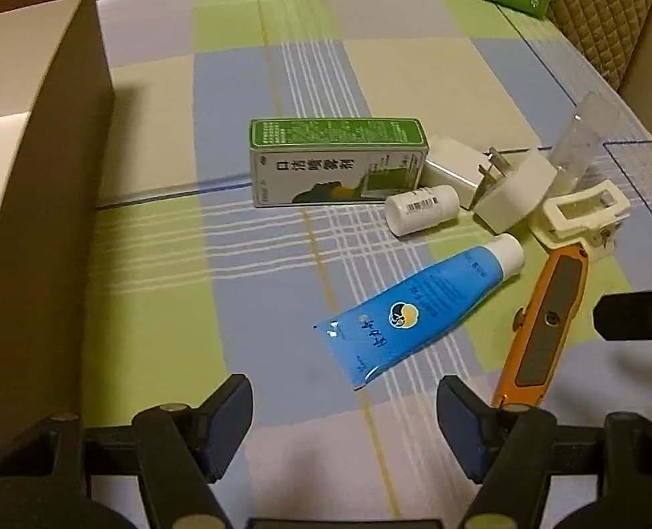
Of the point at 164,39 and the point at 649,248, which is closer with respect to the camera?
the point at 649,248

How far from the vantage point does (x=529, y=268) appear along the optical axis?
0.330 m

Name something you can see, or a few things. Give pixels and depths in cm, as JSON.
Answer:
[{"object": "tube", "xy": [421, 307], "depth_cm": 29.5}, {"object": "desk", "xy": [425, 66], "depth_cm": 45.0}, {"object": "box", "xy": [45, 213], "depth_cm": 22.9}]

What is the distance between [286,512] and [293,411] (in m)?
0.056

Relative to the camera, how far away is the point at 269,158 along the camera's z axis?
12.10 inches

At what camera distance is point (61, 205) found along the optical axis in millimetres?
256

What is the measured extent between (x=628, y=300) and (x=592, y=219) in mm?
186

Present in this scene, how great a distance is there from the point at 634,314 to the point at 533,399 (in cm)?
11.2

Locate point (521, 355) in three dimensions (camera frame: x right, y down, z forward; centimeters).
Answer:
(11.4, 5.3, 27.3)

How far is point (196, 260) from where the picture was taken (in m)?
0.315

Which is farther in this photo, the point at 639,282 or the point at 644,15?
the point at 644,15

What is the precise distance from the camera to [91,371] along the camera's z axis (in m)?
0.265

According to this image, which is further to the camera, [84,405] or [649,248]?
[649,248]

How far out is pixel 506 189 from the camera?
31.1 cm

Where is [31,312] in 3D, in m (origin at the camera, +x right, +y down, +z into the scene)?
(-0.137, 0.022, 0.203)

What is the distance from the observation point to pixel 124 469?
0.083 meters

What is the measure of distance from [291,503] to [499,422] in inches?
6.69

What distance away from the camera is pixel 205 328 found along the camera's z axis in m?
0.289
